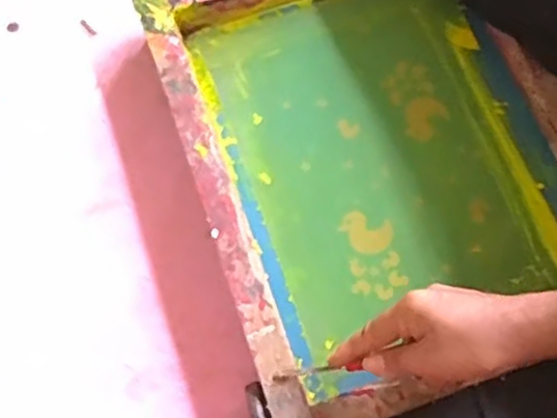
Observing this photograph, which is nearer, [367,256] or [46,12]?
[367,256]

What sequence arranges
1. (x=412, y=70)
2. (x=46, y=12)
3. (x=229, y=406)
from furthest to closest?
1. (x=46, y=12)
2. (x=412, y=70)
3. (x=229, y=406)

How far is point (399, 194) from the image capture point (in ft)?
2.165

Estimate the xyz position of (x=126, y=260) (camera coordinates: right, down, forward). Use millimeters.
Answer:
(-136, 48, 671)

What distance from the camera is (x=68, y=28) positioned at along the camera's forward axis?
0.769 meters

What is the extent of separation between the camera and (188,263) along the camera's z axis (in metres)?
0.660

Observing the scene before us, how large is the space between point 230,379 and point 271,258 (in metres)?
0.112

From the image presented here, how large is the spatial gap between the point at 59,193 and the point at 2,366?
16.2cm

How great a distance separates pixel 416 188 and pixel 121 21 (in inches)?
13.86

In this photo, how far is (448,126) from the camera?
0.678m

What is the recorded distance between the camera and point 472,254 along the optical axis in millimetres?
632

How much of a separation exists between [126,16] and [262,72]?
0.527 ft

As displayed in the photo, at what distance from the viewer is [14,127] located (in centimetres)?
72.6

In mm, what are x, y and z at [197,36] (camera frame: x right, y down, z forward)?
(-79, -174, 744)

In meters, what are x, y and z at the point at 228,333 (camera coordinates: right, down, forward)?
(-0.041, 0.110, 0.633)

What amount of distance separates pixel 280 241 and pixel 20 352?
0.249 meters

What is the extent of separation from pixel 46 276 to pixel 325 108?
30.1 centimetres

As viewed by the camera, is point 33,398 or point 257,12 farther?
point 257,12

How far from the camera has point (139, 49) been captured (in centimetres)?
74.9

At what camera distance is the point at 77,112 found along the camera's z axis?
2.394 feet

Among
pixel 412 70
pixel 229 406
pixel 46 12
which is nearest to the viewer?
pixel 229 406

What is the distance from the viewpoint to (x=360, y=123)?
0.686 m

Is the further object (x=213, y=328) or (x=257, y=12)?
(x=257, y=12)
